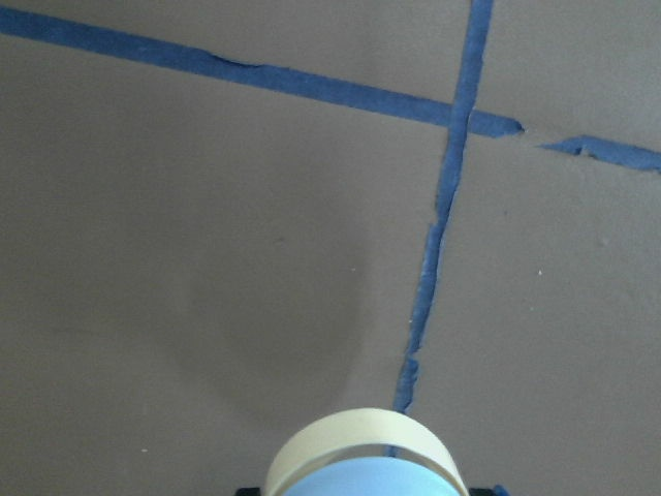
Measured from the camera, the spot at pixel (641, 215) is 227 millimetres away.
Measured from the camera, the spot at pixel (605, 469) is 236 millimetres away.
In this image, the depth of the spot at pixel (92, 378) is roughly 195 millimetres.
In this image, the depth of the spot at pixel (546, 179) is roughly 218 millimetres.
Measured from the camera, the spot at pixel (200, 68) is 192 millimetres away.
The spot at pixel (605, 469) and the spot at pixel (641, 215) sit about 126 millimetres from each other.
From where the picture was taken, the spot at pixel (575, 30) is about 215 millimetres away.
